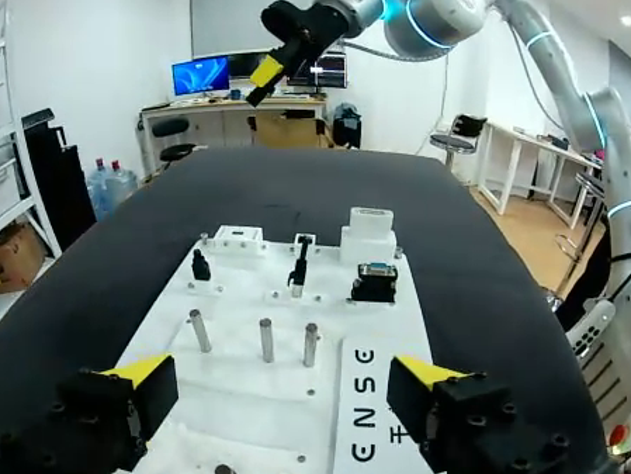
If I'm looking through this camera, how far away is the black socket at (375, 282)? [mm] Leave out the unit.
249
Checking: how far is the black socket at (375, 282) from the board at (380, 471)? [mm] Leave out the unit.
153
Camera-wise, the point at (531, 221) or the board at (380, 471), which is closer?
board at (380, 471)
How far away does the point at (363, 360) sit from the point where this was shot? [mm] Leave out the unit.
211
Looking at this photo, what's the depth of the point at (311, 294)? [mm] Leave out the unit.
278
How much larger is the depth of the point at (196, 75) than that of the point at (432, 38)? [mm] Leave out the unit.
2156
